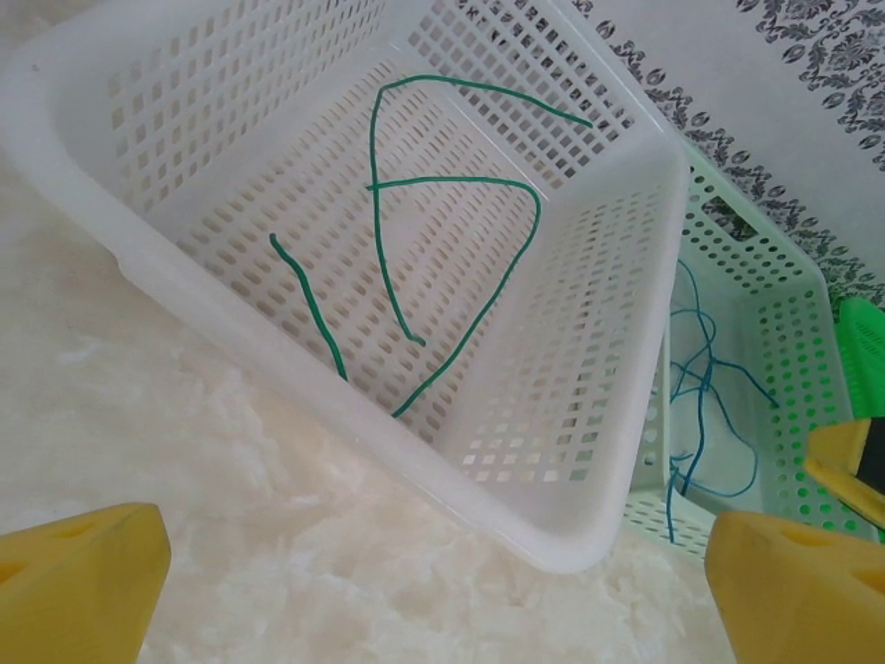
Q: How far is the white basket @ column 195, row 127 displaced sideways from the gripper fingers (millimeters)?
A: left by 111 millimeters
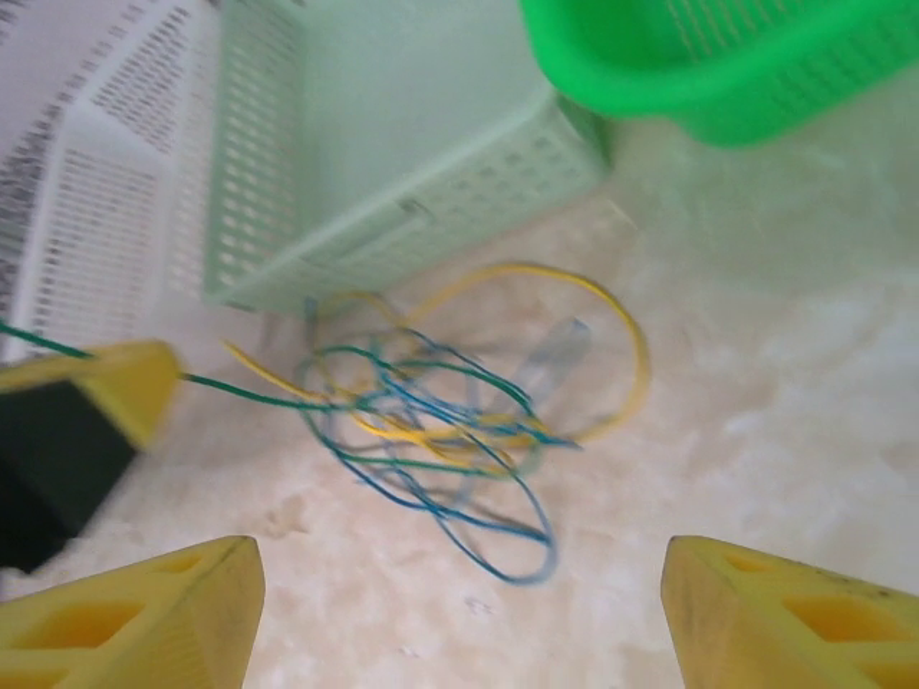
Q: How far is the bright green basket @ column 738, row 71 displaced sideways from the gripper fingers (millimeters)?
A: right by 82 millimeters
